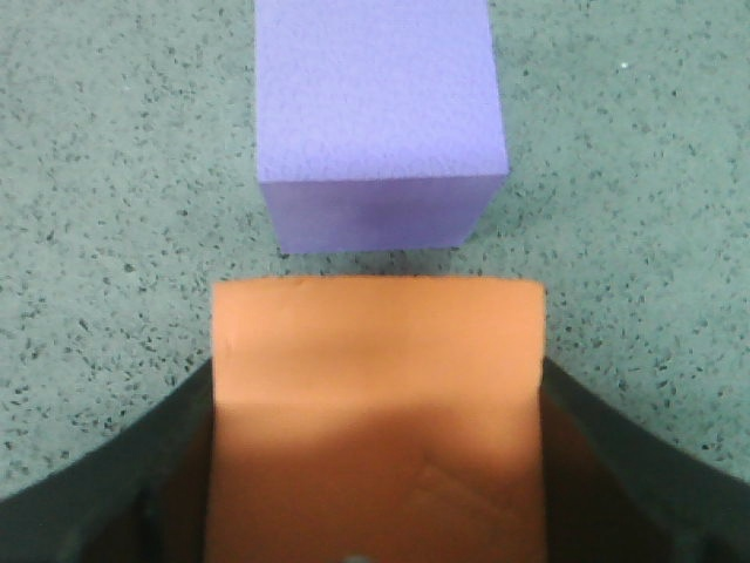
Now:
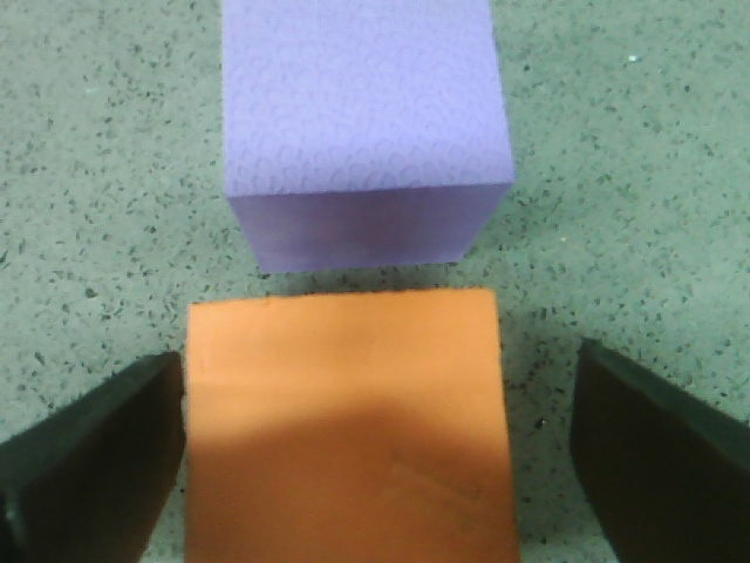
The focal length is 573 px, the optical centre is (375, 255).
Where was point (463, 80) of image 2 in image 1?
[465, 84]
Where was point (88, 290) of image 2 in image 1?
[127, 265]
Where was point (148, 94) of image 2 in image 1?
[181, 92]
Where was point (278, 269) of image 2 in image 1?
[297, 250]
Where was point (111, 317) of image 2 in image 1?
[147, 289]
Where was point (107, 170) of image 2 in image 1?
[143, 159]
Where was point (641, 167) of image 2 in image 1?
[629, 164]
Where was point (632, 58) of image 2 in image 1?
[623, 65]
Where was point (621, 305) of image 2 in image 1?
[607, 288]
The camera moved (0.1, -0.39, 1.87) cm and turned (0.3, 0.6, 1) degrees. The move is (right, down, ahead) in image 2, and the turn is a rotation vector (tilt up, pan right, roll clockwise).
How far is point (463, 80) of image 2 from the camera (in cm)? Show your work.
Same point in image 1: (465, 84)
Lens distortion: small
With the camera's turn undone = (465, 84) rotated by (-0.3, -0.6, -1) degrees = (456, 86)
Disparity in x = 456 - 463 = -7 px, too small to triangulate
Depth ~ 12.6 cm
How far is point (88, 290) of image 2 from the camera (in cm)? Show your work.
Same point in image 1: (127, 265)
Lens distortion: small
With the camera's turn undone = (127, 265) rotated by (-0.3, -0.6, -1) degrees = (120, 272)
Disparity in x = 120 - 88 = 32 px
Pixels from centre = 120 - 375 = -255 px
Depth = (focal length * move right - pixels from centre * move ahead) / disparity = (573 * 0.1 - (-255) * 1.87) / 32 = (57.3 - (-476.85)) / 32 = 534.15 / 32 = 16.7 cm
